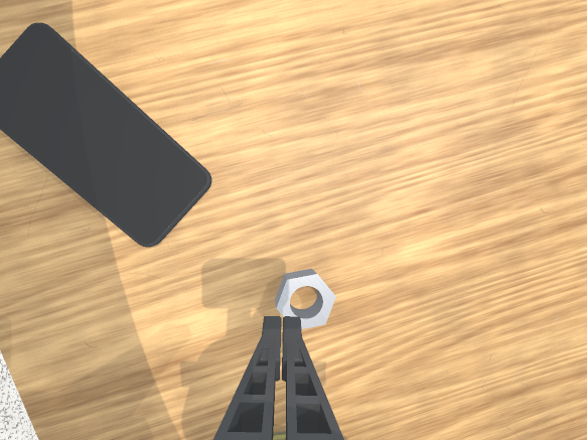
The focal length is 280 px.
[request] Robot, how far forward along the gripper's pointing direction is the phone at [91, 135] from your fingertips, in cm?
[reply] In the pointing direction, the distance still to close between the jaws and the phone at [91, 135] is 10.2 centimeters.
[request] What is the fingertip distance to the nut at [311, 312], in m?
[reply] The distance separating the nut at [311, 312] from the fingertips is 0.092 meters.
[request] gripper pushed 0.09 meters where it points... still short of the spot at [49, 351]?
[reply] no
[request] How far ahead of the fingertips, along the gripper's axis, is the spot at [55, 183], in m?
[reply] In the gripper's forward direction, the gap from the tips to the spot at [55, 183] measures 0.098 meters.
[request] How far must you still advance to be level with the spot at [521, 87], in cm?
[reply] Ignoring sideways offset, the spot at [521, 87] is ahead of the fingertips along the approach axis by 15.3 centimeters.
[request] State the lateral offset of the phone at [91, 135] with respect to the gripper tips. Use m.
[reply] The arm's lateral step to align the jaws with the phone at [91, 135] is 0.130 meters left.
